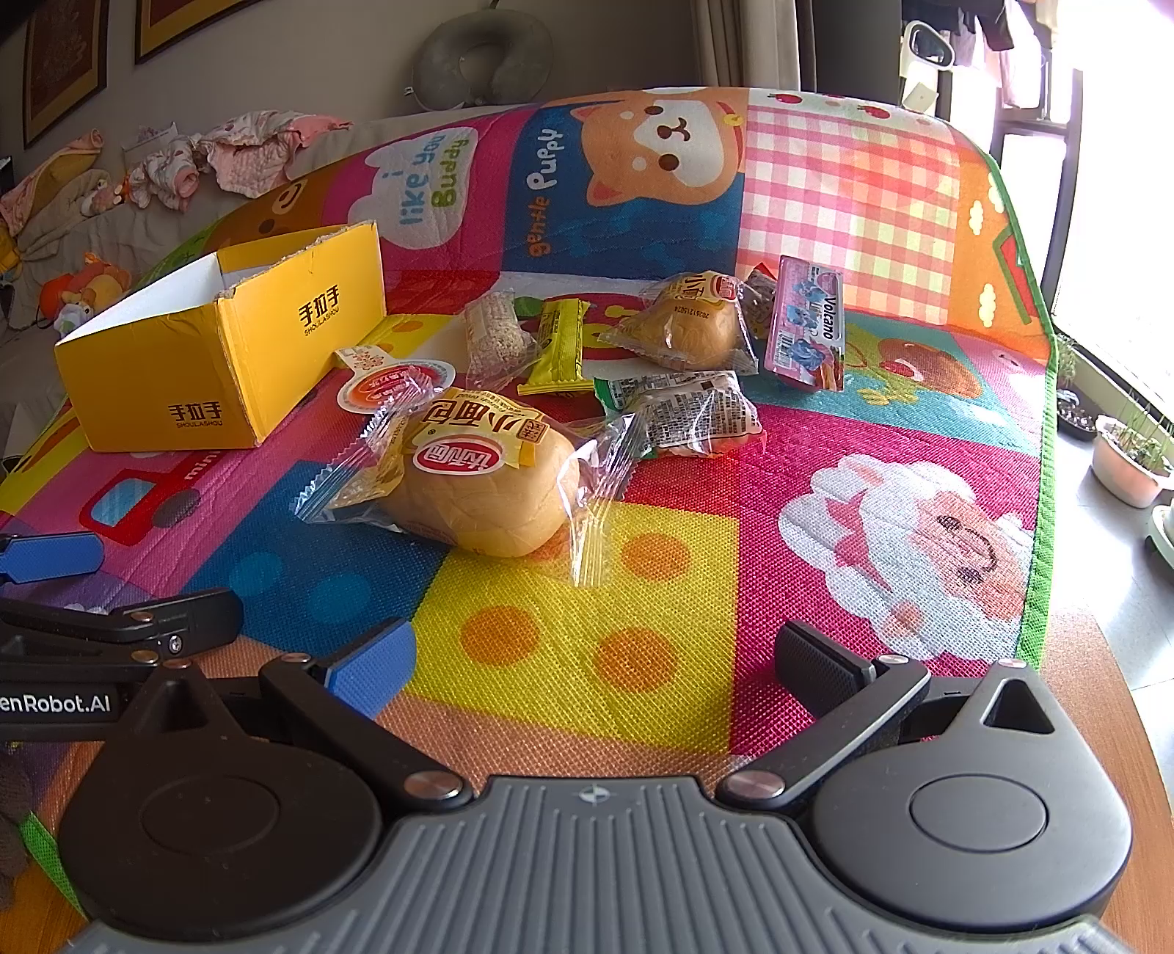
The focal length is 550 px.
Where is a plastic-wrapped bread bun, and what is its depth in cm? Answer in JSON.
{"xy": [499, 508], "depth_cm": 16.7}
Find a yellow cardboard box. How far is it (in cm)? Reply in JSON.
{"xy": [202, 359], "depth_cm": 20.2}
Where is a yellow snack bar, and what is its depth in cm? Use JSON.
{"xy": [560, 326], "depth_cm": 29.8}
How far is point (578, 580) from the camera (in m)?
0.175
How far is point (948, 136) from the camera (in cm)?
34.0
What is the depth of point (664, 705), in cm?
13.9
